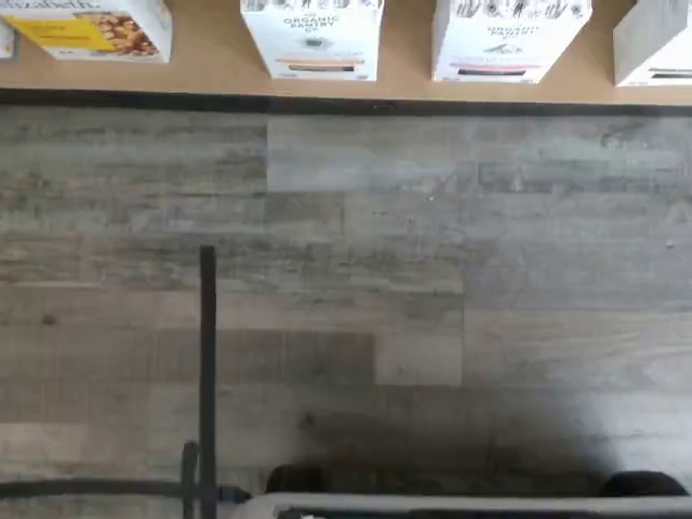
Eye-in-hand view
The picture puts pixel 627,165 at a depth of 81 cm.
In the real scene, pixel 374,188 and pixel 601,421 are separated by 39 cm, point to point.
The segment joining pixel 187,396 and pixel 667,209 has a length of 63 cm.
The distance from pixel 8,305 to pixel 627,165 is 79 cm.
In this image, the depth of pixel 374,188 is roughly 81 cm.
Pixel 8,305 sits 82 cm from the camera.
